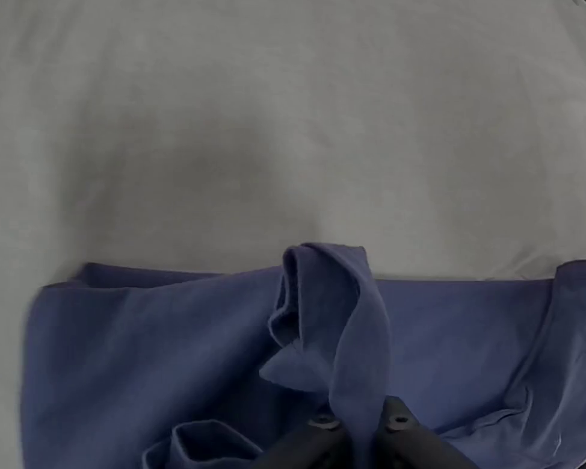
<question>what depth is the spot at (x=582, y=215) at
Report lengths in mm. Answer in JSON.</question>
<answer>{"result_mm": 252}</answer>
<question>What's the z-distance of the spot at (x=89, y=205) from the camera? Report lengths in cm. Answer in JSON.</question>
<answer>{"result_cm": 15.6}</answer>
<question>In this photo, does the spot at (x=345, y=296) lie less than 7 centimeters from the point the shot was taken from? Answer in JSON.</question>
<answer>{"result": false}</answer>
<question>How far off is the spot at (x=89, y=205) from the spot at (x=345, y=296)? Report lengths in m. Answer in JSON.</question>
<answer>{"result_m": 0.134}</answer>
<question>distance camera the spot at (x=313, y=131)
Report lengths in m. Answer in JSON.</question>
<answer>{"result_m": 0.201}</answer>
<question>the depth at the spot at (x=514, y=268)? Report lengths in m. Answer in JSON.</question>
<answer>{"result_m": 0.210}</answer>
